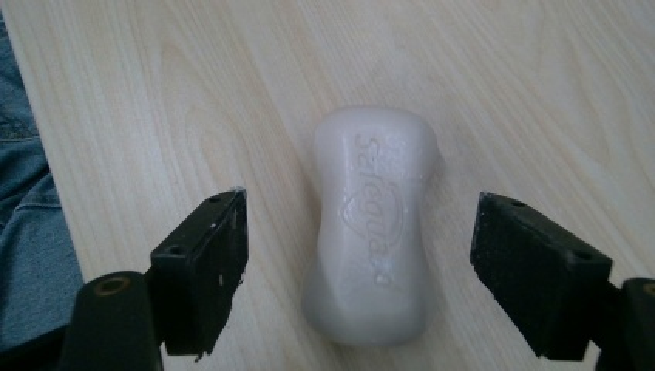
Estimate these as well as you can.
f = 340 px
Tell me the distance from the viewpoint to pixel column 595, row 79. Tell me briefly. Answer: Roughly 16.9 cm.
Using depth, how far is pixel column 39, row 209 from pixel column 162, row 68? Tell me briefly. Answer: It's about 15.8 cm.
What's the distance from my viewpoint to pixel column 320, row 300? Tell me briefly. Answer: Looks like 12.2 cm.
distance from camera to pixel column 286, row 178? Tell me briefly. Answer: 15.7 cm.
Which has the larger distance to the camera, pixel column 552, row 136 or pixel column 39, row 209? Tell me briefly. Answer: Looks like pixel column 39, row 209.
Is pixel column 162, row 68 further away from the camera than pixel column 27, row 283? Return a boolean. Answer: false
